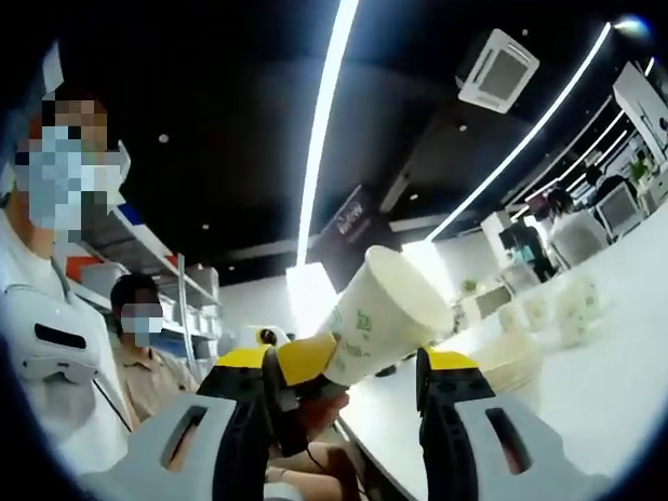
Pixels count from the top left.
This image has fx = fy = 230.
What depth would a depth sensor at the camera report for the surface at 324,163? ~2.79 metres
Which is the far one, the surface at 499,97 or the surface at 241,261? The surface at 241,261
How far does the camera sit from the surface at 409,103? ~2.11 metres
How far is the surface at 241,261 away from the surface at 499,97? ~5.12 metres
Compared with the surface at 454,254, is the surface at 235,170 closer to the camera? Yep
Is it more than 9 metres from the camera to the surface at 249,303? Nope
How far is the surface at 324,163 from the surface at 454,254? ~4.50 metres
